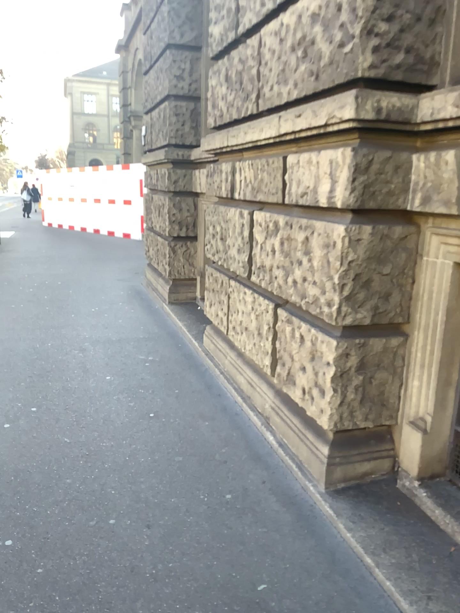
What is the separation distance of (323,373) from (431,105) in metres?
1.23

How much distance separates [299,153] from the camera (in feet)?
8.45

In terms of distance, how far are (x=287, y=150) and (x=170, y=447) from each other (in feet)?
5.77

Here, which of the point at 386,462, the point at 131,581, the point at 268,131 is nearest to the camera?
the point at 131,581

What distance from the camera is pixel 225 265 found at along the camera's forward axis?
382cm

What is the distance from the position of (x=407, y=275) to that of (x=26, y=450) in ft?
7.29

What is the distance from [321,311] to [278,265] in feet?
1.82

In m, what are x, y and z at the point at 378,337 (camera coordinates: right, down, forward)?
(0.68, 0.17, 2.30)

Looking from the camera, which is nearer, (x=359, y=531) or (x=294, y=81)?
(x=359, y=531)

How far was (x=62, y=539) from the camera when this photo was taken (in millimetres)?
2123

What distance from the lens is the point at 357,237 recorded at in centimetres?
216

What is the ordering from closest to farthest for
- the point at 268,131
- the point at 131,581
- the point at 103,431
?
the point at 131,581
the point at 268,131
the point at 103,431

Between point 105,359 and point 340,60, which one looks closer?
point 340,60

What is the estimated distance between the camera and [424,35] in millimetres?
2027

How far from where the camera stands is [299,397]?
2633mm

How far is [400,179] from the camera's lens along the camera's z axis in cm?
212

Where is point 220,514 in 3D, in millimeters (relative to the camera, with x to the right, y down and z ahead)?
(-39, 970, 2281)

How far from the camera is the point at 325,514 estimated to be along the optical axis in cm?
225

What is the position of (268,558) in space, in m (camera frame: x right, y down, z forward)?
(0.16, 1.03, 2.02)

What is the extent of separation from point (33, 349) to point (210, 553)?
3.04m

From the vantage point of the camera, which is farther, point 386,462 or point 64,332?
point 64,332

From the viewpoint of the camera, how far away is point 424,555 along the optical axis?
196 centimetres

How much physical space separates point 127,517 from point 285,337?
1.19 meters
